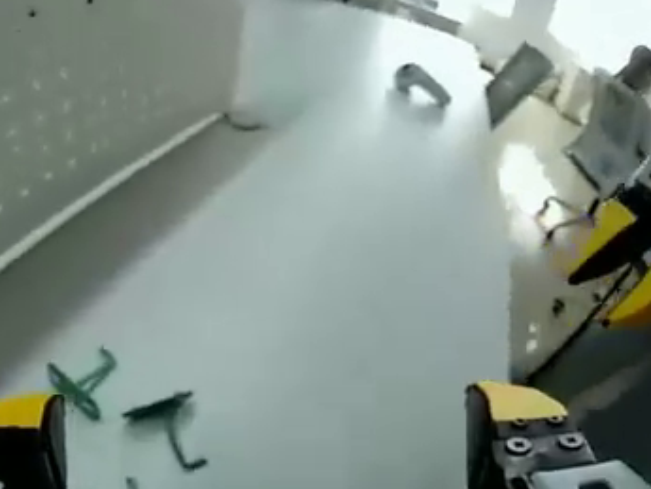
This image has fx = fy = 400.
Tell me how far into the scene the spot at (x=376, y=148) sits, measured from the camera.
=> approximately 51.7 cm
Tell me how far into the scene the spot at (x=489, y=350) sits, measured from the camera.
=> approximately 30.2 cm
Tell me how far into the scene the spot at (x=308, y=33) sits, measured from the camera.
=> approximately 96.2 cm
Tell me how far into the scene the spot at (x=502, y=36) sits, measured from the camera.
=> approximately 450.9 cm
